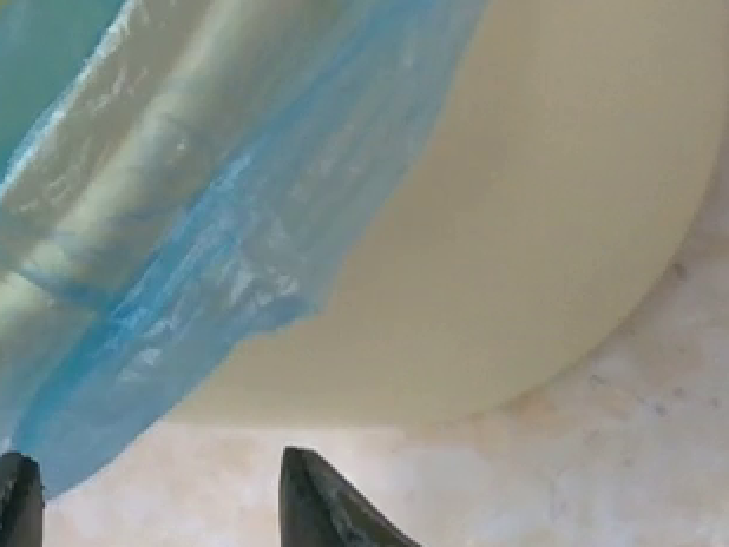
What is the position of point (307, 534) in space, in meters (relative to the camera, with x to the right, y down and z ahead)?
(-0.007, 0.031, 0.123)

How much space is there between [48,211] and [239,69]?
0.030 m

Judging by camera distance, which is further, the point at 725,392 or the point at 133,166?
the point at 725,392

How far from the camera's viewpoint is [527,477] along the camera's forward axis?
0.339 m

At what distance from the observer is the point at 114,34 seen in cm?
12.2

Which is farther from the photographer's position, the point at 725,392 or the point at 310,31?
the point at 725,392

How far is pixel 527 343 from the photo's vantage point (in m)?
0.305

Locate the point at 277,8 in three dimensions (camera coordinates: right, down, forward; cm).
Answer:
(-1.1, -3.2, 12.5)

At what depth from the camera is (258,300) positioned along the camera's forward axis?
0.146m

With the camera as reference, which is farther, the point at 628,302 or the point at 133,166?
the point at 628,302

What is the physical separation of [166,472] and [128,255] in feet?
0.981

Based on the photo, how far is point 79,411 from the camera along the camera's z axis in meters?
0.146

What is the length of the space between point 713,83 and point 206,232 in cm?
21.8

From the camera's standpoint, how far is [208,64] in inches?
4.87

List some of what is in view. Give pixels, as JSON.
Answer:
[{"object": "bin", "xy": [534, 206]}]

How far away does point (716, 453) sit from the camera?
31.3 cm

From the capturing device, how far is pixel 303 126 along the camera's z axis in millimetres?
137

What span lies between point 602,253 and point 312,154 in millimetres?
167
